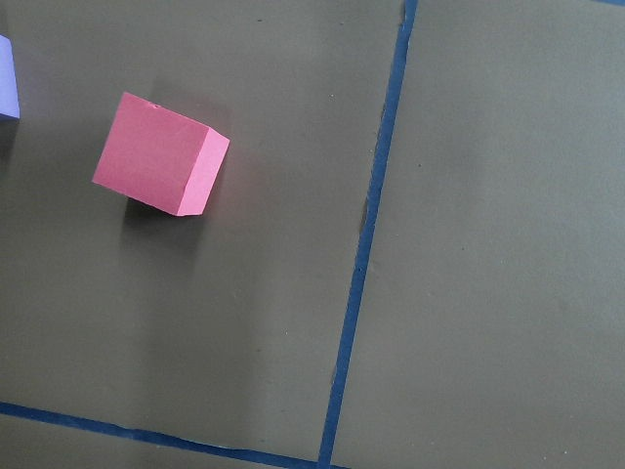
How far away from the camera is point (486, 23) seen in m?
0.33

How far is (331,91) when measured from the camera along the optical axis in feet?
1.12

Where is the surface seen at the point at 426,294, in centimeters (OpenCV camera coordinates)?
(8.7, 4.8, 35.0)

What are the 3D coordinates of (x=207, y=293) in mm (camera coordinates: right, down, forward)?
(-83, 48, 355)

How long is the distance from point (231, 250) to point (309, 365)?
0.11 meters

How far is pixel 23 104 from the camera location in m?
0.35

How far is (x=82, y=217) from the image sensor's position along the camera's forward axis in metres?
0.35

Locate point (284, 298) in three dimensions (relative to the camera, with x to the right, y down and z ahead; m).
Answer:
(-0.023, 0.051, 0.353)

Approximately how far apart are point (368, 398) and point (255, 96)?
25.1 centimetres

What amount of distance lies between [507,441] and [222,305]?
0.820ft

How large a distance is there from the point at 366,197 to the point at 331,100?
7.8cm

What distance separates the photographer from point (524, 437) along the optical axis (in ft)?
1.17

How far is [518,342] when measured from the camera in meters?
0.35

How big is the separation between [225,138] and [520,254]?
24.0cm

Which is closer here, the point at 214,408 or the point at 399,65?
the point at 399,65

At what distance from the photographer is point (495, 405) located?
35.5 cm

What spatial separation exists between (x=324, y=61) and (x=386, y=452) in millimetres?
309

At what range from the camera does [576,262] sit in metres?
0.35

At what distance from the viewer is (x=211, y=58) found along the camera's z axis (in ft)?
1.12
